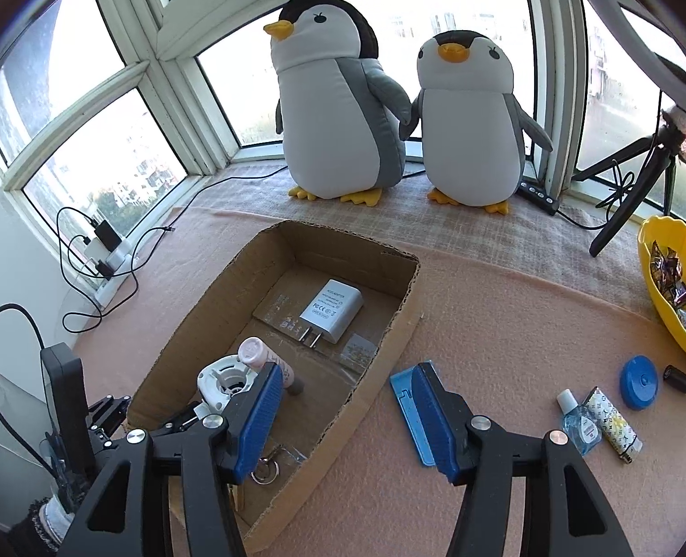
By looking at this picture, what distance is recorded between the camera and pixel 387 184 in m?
0.352

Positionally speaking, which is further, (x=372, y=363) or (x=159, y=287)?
(x=159, y=287)

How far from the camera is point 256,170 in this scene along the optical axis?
0.545 m

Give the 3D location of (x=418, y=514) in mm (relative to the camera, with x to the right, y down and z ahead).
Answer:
(53, 163, 136)

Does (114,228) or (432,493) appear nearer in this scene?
(432,493)

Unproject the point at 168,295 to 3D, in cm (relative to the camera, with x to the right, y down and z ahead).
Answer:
(-26.7, 2.1, 36.4)

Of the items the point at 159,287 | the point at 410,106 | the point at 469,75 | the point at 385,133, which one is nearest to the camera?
the point at 469,75

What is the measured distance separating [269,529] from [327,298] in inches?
7.42

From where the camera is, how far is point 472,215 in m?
0.302

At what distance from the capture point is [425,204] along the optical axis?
13.12 inches

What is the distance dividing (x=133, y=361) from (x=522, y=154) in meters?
0.561

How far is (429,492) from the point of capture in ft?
0.477

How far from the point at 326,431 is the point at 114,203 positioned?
667 mm

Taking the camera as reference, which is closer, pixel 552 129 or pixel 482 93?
pixel 482 93

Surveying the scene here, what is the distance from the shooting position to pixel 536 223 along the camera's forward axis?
269mm

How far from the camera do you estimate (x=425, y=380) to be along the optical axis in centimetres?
9.5

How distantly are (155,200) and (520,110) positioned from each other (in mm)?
738

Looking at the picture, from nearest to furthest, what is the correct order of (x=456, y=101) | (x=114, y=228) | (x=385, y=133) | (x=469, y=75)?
(x=469, y=75) < (x=456, y=101) < (x=385, y=133) < (x=114, y=228)

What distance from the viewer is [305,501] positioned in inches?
6.28

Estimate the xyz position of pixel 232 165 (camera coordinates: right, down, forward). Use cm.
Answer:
(-27.4, -28.4, 61.4)

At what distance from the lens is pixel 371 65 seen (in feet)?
0.845

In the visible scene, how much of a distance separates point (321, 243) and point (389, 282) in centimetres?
7.6

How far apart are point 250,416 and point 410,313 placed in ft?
0.464
